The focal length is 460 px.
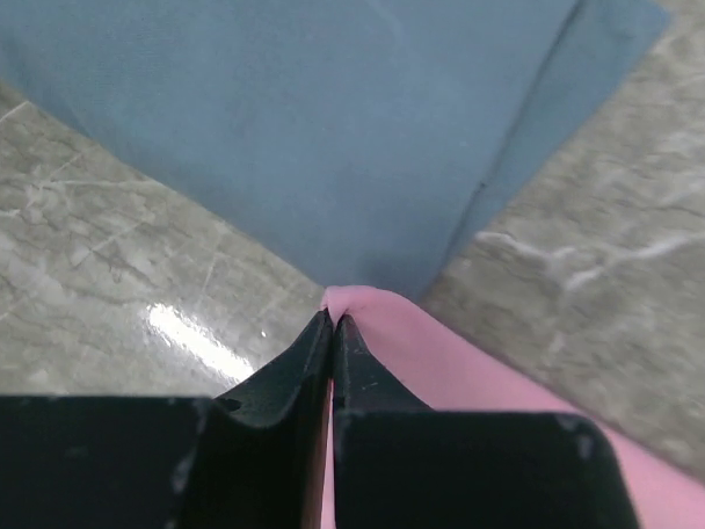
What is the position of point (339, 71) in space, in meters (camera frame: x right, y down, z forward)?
(-0.005, -0.072, 0.169)

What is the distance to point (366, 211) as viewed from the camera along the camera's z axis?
17.9cm

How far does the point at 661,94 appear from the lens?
0.213 m

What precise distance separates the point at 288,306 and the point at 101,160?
11.4 cm

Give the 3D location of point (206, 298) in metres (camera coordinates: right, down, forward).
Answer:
(-0.071, 0.017, 0.220)

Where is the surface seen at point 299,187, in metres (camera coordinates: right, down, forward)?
(-0.020, -0.029, 0.174)

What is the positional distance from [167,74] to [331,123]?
6.2cm

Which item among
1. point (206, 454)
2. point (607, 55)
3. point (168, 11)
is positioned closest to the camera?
point (206, 454)

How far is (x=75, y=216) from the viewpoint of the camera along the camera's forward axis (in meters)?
0.218

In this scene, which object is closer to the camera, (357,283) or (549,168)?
(357,283)

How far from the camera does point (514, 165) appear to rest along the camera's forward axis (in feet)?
0.672

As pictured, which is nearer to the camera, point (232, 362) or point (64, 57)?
point (64, 57)

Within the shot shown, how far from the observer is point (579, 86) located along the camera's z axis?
201 millimetres

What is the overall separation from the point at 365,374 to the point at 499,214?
0.149 m

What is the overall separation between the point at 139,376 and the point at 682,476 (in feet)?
0.909

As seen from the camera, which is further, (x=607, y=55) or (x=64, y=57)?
(x=607, y=55)

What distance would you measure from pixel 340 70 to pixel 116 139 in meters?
0.090

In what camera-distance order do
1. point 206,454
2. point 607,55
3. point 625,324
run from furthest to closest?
point 625,324, point 607,55, point 206,454

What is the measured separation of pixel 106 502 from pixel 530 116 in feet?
0.697

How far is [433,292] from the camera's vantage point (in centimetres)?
22.0

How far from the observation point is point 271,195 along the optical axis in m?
0.174

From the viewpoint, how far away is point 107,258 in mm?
219

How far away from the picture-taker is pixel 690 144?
215mm
